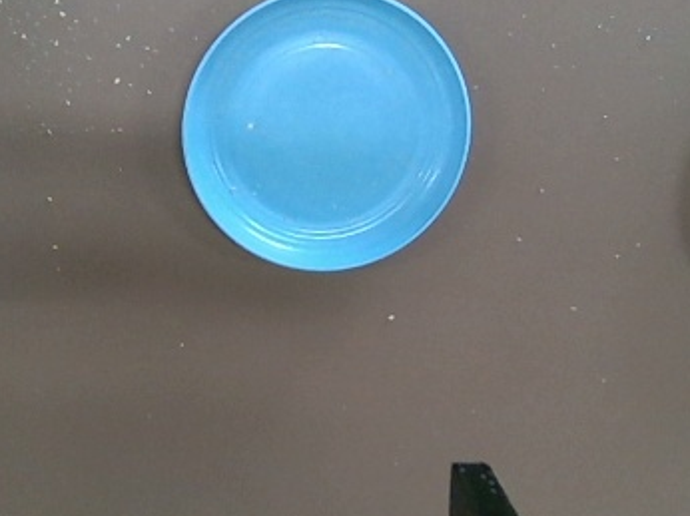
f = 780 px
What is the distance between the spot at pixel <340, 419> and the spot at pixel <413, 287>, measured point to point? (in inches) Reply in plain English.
The estimated distance from the spot at pixel <413, 287> to the spot at pixel <340, 419> is 4.8 inches.
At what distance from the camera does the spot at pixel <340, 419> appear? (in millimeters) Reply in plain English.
The distance from the camera to the spot at pixel <340, 419> is 629 millimeters.
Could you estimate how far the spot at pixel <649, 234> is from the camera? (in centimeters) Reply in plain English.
Relative to the camera, the spot at pixel <649, 234> sits at a depth of 62.3 centimeters.
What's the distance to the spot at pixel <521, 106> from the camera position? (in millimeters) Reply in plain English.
In camera coordinates, the spot at pixel <521, 106> has a depth of 568 millimeters.
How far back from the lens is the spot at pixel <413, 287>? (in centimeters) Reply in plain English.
The spot at pixel <413, 287> sits 60.2 centimeters from the camera.
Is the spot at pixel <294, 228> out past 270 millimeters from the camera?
Yes
